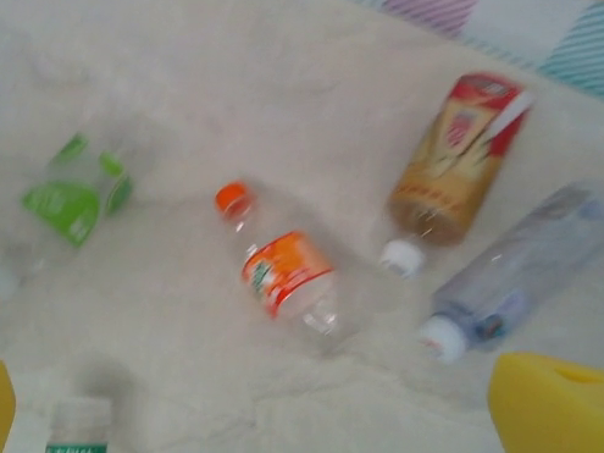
Question: To approach the tan-labelled bottle near (435, 202) from the side away from the orange cap near (234, 192), do I come in from the left or right, in the camera view?
Answer: Right.

Question: Is a leftward move in the image the correct choice for getting from the orange cap near (234, 192) to the tan-labelled bottle near (435, 202)?
Answer: No.

